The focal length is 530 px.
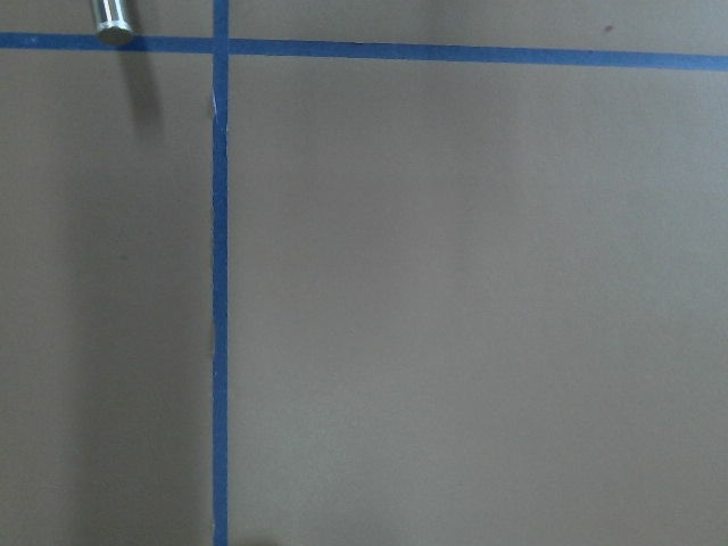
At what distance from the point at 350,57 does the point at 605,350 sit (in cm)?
26.8

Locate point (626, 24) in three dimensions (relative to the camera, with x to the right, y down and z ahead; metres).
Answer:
(0.179, -0.169, 0.359)

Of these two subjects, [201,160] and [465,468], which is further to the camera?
[465,468]

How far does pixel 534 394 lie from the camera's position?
369 millimetres

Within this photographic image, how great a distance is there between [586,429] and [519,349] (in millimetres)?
76

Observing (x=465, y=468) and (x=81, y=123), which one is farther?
(x=465, y=468)

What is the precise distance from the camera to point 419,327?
14.21 inches

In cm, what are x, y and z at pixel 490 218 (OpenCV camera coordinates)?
(8.6, -3.6, 36.0)

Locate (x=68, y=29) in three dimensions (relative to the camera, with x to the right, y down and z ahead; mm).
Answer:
(-190, -156, 336)

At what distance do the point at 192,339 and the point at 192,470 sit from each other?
89mm

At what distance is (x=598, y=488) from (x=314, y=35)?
14.60 inches

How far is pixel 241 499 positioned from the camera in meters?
0.36

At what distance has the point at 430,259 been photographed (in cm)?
35.9

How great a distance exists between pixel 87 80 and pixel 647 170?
38.1 centimetres

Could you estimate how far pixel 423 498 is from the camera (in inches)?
14.47

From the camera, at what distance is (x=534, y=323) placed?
0.37 metres

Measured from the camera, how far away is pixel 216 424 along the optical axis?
0.36m

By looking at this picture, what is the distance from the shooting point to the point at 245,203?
1.145ft

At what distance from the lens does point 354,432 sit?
0.36 meters

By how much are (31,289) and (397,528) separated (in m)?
0.29
